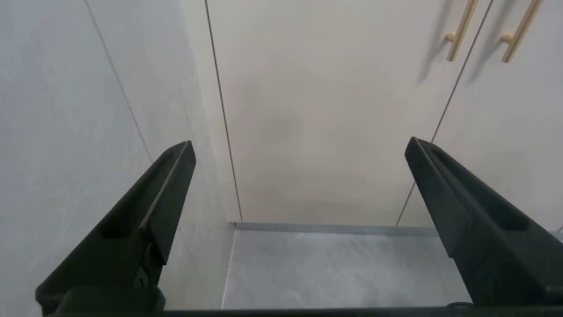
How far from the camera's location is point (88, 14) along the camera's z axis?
241 millimetres

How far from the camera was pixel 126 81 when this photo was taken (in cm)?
29.8

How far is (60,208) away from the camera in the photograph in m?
0.225

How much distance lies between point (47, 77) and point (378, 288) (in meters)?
0.834

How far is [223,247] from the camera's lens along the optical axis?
70.6 cm

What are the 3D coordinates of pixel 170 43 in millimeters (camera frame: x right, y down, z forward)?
(-151, -161, 385)

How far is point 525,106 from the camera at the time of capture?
0.514 meters

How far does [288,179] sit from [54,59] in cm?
48.6

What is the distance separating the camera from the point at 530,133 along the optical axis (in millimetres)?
552

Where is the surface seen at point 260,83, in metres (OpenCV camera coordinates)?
(-0.036, -0.137, 0.493)

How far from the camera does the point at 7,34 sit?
0.587 feet

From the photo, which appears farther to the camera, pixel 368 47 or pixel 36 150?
pixel 368 47

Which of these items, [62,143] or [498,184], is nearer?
[62,143]

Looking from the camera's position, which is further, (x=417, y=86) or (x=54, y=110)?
(x=417, y=86)

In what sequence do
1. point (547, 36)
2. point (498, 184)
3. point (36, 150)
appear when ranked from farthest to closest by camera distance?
point (498, 184) → point (547, 36) → point (36, 150)

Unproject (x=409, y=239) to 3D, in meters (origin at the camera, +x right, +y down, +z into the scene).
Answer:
(0.385, 0.232, 0.860)

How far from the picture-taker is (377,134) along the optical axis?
56.2cm

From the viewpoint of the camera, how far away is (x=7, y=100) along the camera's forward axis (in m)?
0.180

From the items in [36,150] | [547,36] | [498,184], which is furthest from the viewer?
[498,184]

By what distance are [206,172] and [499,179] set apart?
64.1 centimetres

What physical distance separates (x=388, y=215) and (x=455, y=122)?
0.948 feet

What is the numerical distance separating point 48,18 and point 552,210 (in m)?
0.994

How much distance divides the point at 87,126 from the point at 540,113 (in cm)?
70.5
